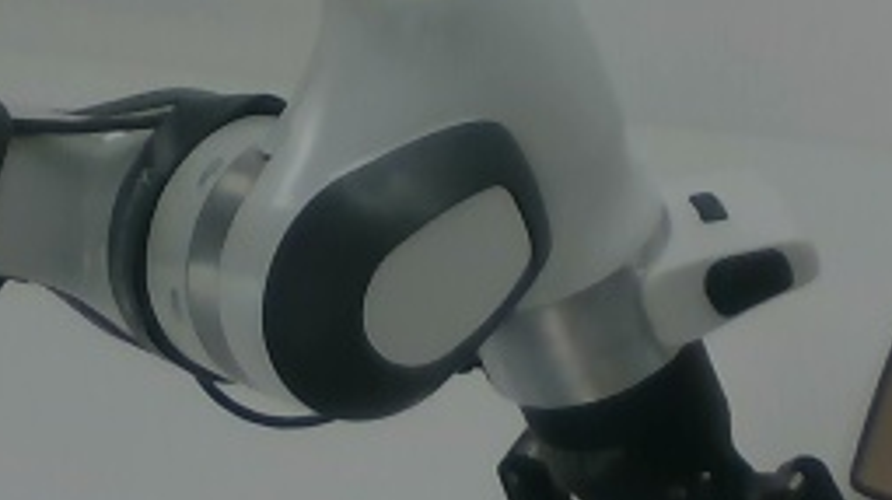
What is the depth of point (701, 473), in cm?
80.0
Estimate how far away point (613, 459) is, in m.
0.792
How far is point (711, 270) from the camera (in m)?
0.761
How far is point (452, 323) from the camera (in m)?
0.693
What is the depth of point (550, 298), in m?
0.749
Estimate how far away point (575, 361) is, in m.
0.762
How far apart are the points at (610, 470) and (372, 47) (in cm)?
20.2
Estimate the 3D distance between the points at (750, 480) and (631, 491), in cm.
4.8
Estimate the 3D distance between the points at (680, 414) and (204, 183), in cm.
20.7
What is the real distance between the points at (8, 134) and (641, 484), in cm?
27.1
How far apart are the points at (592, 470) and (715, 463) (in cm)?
4.7
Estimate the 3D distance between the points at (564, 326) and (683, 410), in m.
0.069
